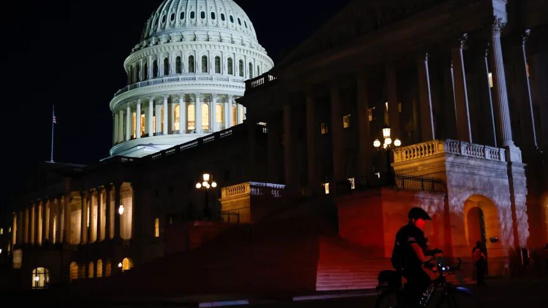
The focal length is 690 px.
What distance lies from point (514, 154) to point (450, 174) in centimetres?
666

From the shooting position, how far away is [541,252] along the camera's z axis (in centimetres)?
3826

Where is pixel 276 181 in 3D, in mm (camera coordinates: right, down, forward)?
(241, 2463, 62493)

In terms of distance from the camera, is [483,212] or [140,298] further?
[483,212]

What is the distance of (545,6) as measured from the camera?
41.1m

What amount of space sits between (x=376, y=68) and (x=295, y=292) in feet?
94.2

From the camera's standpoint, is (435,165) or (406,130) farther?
(406,130)

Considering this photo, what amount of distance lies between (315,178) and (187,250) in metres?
15.4

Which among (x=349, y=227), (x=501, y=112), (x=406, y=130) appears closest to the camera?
(x=349, y=227)

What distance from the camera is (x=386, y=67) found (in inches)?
1936

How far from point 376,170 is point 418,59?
30.1 feet

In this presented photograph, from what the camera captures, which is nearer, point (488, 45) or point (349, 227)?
point (349, 227)

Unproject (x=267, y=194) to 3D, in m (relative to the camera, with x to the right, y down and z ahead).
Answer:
(-0.43, 2.80, 47.54)

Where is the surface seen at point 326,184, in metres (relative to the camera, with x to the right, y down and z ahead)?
(3.81, 2.25, 49.93)

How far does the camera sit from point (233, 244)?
125 ft

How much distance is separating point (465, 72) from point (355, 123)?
11184mm

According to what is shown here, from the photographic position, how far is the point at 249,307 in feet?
66.7

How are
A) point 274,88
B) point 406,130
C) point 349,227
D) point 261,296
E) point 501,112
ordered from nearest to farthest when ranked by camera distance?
point 261,296
point 349,227
point 501,112
point 406,130
point 274,88

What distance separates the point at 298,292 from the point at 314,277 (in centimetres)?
227

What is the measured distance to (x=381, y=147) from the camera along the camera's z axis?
51.7 meters

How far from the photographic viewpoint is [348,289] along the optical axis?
2678 cm

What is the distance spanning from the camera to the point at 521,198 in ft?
127

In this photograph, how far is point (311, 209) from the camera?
142ft
